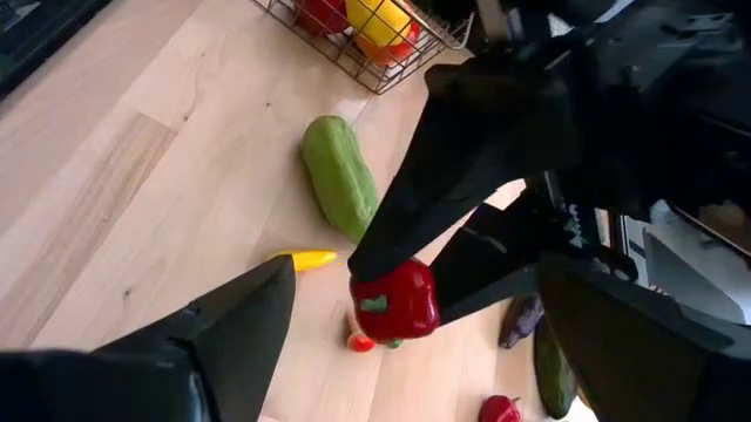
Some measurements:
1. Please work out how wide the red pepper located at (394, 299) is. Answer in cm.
2.6 cm
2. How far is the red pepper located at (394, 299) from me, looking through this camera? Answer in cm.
12.1 cm
